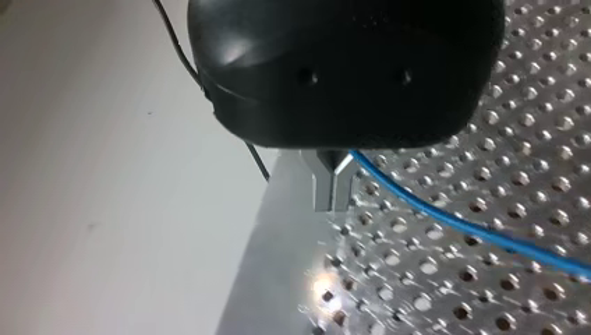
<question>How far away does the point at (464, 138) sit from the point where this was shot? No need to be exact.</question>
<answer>26cm</answer>
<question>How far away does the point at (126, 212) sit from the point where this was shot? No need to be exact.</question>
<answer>98cm</answer>
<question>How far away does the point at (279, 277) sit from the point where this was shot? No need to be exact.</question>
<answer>26cm</answer>
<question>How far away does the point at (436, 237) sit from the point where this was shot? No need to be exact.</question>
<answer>24cm</answer>
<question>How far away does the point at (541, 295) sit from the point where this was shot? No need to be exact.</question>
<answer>21cm</answer>
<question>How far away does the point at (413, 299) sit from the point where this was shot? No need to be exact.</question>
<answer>23cm</answer>
